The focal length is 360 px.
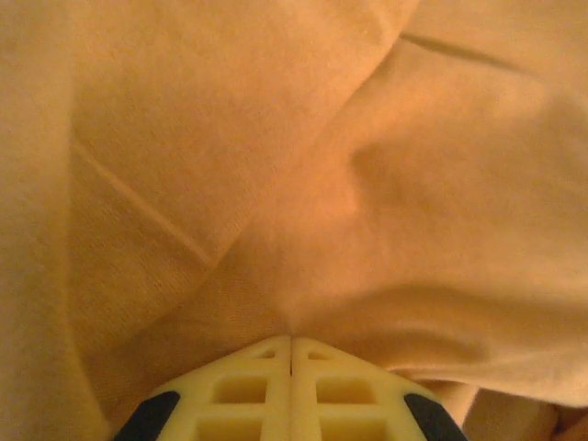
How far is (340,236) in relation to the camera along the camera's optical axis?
9.5 centimetres

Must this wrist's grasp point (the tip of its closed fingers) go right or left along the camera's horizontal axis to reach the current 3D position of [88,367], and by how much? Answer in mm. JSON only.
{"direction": "left", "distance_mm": 39}

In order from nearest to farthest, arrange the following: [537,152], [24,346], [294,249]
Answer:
[24,346] → [294,249] → [537,152]

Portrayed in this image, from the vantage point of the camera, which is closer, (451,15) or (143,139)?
(143,139)

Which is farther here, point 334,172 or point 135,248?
point 334,172

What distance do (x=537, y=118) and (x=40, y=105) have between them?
0.133 metres

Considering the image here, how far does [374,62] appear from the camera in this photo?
9.4 centimetres

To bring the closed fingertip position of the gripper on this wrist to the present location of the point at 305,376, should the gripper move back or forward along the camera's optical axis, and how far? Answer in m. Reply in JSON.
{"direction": "back", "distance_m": 0.023}

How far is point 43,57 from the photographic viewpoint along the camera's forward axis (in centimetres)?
6.5

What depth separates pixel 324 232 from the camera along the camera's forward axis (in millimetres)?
93

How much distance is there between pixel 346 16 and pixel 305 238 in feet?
0.184

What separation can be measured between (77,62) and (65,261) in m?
0.038

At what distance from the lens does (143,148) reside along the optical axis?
75 millimetres

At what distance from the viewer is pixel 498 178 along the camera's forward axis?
111mm

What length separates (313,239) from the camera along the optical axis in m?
0.092

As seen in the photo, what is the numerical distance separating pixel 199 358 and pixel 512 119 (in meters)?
0.113

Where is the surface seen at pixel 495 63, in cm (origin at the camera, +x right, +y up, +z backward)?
(6.4, 4.9, -10.9)

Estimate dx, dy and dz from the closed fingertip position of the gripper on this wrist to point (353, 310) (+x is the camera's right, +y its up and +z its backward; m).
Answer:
(0.016, 0.011, -0.002)

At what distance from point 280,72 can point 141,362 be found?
71 mm

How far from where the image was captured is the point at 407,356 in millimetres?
99

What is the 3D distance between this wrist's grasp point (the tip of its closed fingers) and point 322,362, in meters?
0.019

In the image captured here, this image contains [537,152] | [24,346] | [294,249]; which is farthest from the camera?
[537,152]

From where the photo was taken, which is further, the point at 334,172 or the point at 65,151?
the point at 334,172

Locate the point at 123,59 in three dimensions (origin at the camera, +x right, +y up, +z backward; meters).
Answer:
(-0.033, 0.033, -0.072)

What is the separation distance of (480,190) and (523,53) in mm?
47

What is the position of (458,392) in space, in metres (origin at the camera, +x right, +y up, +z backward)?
(0.050, -0.050, -0.106)

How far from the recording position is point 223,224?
81mm
